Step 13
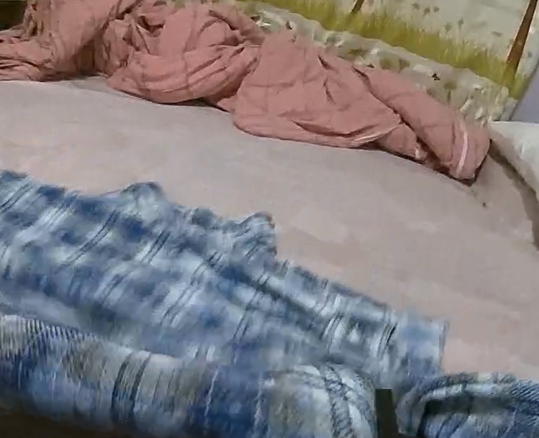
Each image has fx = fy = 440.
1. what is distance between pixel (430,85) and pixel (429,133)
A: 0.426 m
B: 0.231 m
B
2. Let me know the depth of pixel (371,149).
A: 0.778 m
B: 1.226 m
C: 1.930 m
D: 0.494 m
B
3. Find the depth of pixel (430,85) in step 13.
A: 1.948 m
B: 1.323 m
B
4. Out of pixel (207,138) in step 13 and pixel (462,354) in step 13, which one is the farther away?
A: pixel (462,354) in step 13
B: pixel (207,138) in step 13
B
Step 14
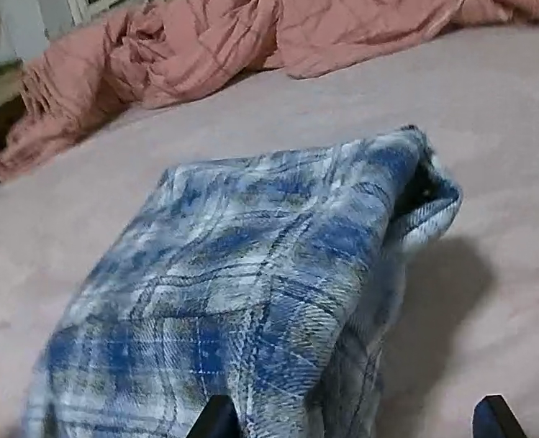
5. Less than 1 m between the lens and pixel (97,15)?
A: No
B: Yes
A
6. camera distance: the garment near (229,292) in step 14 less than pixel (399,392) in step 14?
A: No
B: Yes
B
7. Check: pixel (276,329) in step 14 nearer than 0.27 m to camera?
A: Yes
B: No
A
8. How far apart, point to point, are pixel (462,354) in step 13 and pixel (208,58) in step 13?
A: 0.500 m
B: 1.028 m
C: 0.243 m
B
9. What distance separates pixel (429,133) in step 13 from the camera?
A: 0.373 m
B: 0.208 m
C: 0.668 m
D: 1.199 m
D
